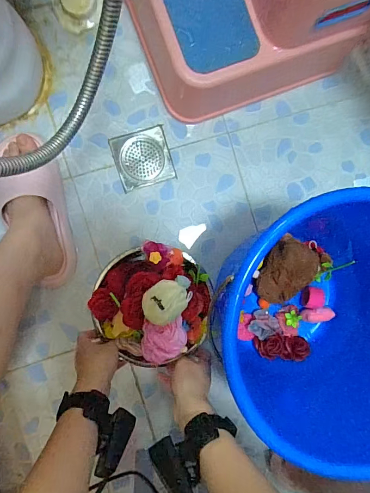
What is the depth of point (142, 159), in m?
0.625
